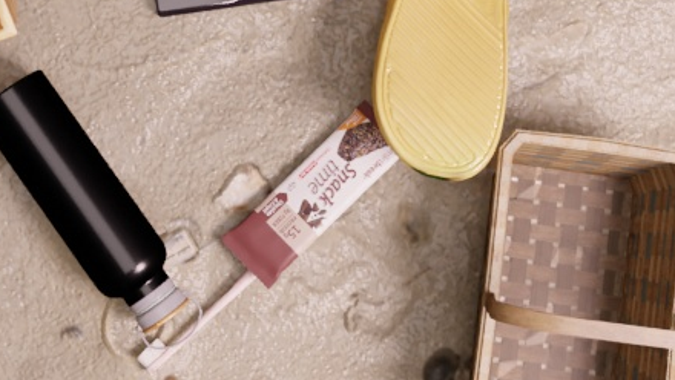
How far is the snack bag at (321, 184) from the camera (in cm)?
108.7
